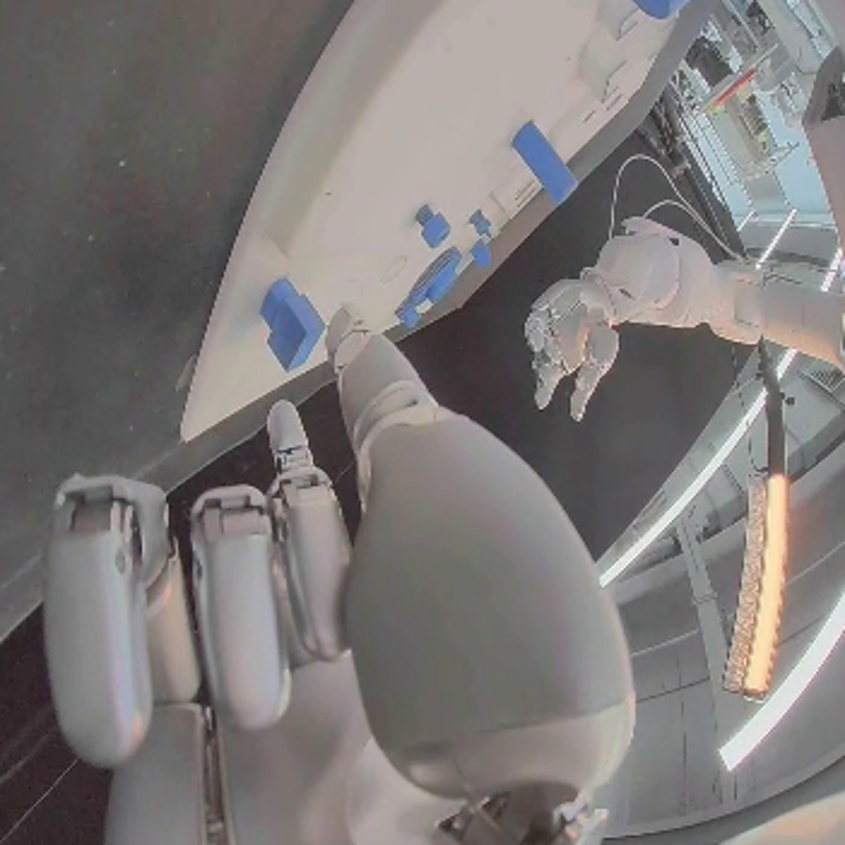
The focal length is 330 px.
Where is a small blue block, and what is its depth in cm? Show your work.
Location: (292, 321)
Edges: (267, 345), (310, 302)
Size in the image = sqrt((310 - 267)**2 + (345 - 302)**2) = 61 px
True size ~ 2.3 cm
Distance from the camera = focal length * true size / size in the image = 330 * 2.3 / 61 = 12.4 cm
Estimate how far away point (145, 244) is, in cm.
6.8
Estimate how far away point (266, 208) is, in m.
0.087
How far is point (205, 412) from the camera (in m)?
0.167
